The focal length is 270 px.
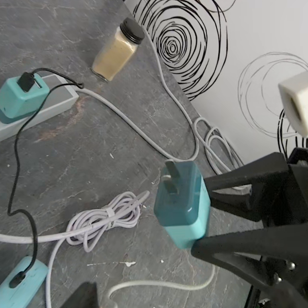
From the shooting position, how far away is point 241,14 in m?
0.611

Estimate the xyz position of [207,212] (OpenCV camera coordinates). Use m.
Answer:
(0.041, 0.040, 0.200)

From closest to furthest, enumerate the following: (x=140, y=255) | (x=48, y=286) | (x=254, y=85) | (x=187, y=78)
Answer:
(x=48, y=286), (x=140, y=255), (x=254, y=85), (x=187, y=78)

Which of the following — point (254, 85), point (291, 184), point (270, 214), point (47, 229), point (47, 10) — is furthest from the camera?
point (254, 85)

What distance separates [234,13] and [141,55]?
0.249m

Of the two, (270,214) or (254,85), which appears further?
(254,85)

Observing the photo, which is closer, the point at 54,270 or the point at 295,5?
the point at 54,270

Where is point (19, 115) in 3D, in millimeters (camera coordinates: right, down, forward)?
(-142, -40, 304)

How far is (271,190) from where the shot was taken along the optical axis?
21.9 cm

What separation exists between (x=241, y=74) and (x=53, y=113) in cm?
47.1

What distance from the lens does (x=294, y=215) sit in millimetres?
197

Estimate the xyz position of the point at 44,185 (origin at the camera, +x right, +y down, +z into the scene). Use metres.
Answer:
(-0.126, 0.033, 0.336)

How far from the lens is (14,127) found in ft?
1.060

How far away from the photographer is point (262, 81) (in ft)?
2.052

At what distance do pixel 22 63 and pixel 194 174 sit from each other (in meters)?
0.330

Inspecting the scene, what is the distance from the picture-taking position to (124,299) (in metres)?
0.333

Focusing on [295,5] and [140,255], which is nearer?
[140,255]

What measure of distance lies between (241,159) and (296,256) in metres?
0.570

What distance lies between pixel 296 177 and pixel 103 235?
245 mm

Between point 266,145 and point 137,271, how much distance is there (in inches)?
18.26

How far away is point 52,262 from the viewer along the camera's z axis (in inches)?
11.89

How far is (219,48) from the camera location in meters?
0.661

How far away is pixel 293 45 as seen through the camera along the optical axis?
568 millimetres
